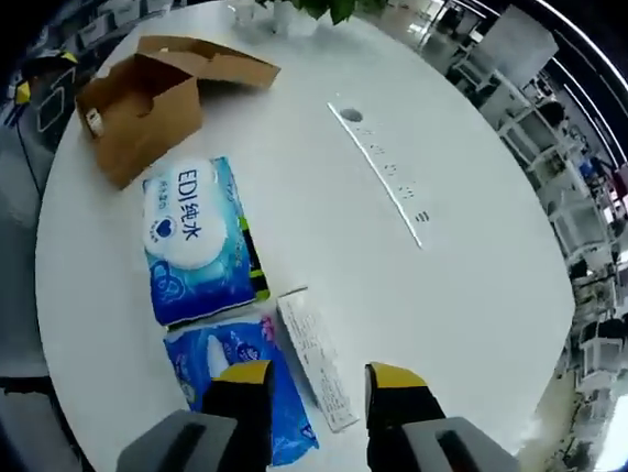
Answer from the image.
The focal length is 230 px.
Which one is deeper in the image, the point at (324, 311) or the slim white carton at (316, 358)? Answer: the point at (324, 311)
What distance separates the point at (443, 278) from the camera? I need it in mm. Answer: 273 mm
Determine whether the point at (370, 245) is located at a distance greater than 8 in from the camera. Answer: yes
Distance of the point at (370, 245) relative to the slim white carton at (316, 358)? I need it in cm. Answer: 15.4 cm
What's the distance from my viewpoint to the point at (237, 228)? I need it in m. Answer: 0.204 m
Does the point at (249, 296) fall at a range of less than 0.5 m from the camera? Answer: yes
